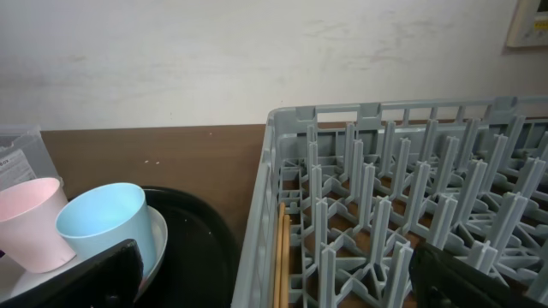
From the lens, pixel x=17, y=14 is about 581mm away.
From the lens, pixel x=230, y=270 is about 290mm away.
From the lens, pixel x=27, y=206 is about 306mm away.
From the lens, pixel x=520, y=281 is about 247mm away.
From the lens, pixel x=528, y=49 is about 510mm away.
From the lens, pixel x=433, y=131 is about 399mm away.
